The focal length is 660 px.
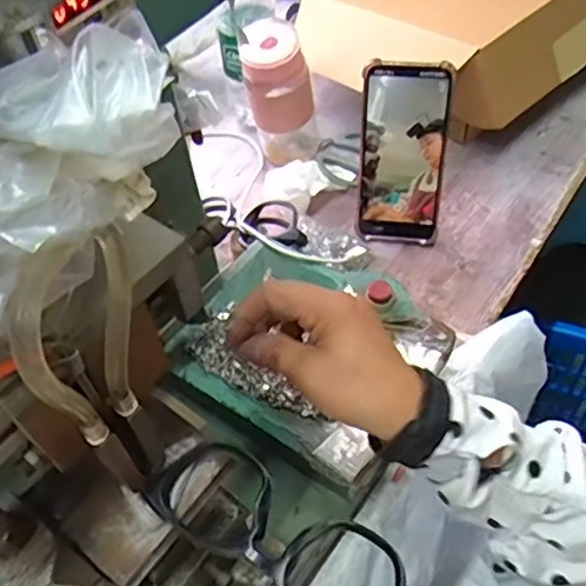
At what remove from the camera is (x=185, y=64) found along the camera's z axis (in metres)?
0.847

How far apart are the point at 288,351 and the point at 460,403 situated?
0.098 metres

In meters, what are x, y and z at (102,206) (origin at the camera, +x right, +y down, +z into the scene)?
(-0.051, -0.023, 0.176)

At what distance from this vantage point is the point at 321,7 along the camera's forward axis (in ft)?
2.533

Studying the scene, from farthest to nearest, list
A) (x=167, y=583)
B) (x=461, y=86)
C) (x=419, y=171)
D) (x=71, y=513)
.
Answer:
(x=461, y=86), (x=419, y=171), (x=167, y=583), (x=71, y=513)

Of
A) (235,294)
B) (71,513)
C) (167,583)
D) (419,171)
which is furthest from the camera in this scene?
(419,171)

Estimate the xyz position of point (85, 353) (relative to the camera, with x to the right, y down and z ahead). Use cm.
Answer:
(-7.7, 2.2, 24.2)

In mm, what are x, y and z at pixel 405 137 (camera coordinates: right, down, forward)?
(103, -142, 600)

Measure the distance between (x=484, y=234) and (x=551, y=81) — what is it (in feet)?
0.741

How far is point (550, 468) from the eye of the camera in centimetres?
35.2

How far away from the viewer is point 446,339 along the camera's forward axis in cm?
49.6

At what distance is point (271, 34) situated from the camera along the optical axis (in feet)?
2.104

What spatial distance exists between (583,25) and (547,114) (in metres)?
0.098

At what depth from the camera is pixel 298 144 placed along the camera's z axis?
759mm

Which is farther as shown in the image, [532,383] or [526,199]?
[526,199]

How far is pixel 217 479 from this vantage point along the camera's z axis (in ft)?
1.065

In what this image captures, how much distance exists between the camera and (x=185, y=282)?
276 mm

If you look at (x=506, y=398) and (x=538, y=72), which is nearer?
(x=506, y=398)

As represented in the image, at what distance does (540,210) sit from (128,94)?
0.594 metres

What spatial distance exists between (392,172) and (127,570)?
1.430 ft

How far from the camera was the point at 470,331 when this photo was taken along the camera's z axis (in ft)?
1.923

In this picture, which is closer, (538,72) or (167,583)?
(167,583)

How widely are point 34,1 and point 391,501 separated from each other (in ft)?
1.405
